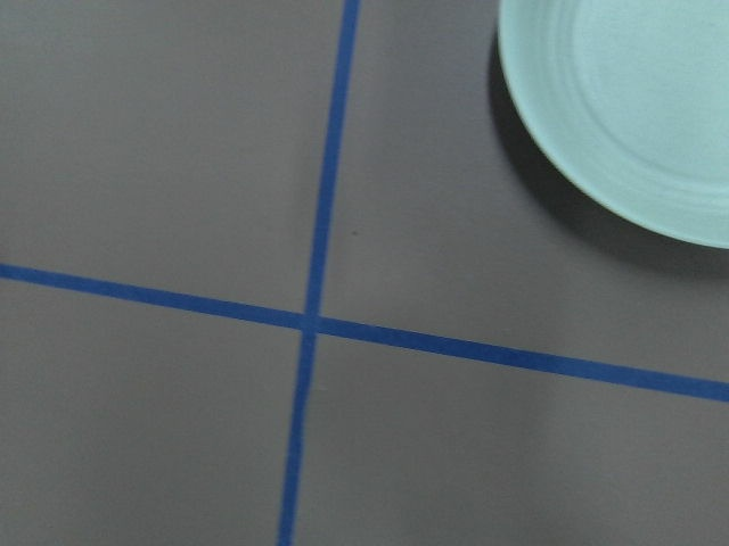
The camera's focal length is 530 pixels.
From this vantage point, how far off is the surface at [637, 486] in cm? 28.2 cm.
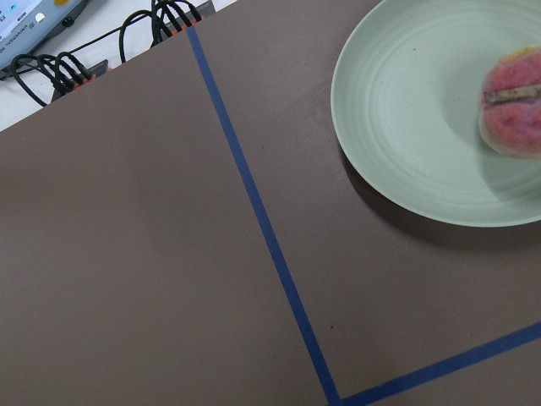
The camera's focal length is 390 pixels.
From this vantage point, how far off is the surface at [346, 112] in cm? 34.4 cm.
